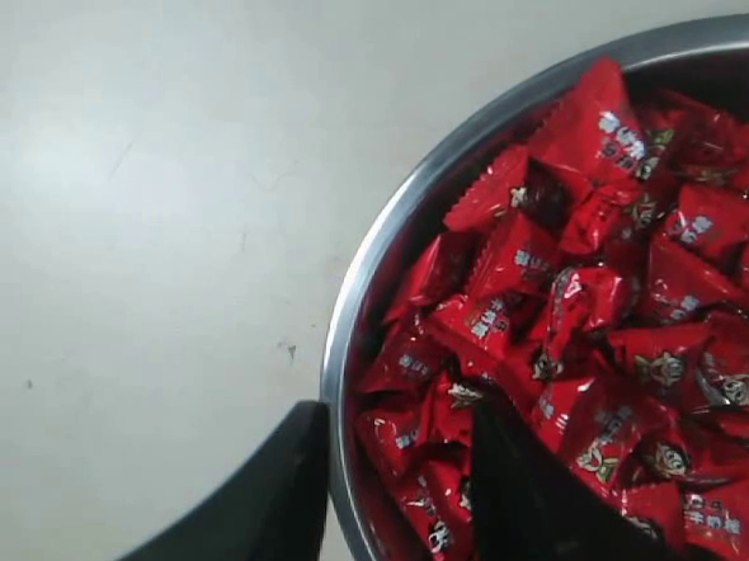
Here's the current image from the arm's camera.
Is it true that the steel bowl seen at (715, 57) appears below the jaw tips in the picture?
No
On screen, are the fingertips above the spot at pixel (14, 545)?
Yes
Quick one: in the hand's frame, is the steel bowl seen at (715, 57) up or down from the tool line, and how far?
6.9 cm up
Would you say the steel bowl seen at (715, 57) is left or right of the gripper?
right
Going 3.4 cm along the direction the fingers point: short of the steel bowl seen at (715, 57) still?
Yes
